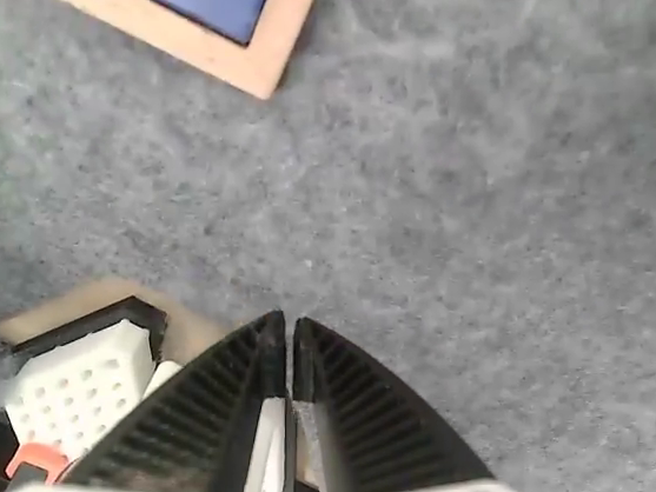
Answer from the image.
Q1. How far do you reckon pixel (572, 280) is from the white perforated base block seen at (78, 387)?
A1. 16.5 centimetres

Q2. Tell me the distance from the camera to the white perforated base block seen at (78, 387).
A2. 18.2 centimetres

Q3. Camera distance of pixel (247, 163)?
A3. 15.1 centimetres

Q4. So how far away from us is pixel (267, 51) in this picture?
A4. 12.9 centimetres

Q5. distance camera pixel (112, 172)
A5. 15.4 centimetres

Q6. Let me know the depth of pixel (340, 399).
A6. 10.0 centimetres

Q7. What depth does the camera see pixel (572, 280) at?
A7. 16.6 centimetres

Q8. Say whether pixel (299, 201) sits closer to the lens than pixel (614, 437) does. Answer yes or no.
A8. Yes

